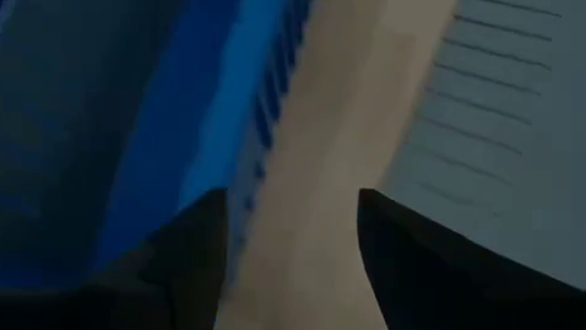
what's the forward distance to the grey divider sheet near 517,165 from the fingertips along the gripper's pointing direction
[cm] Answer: 22.0 cm.
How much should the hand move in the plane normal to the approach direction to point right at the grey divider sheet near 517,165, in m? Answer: 0.214 m right, then 0.082 m down.
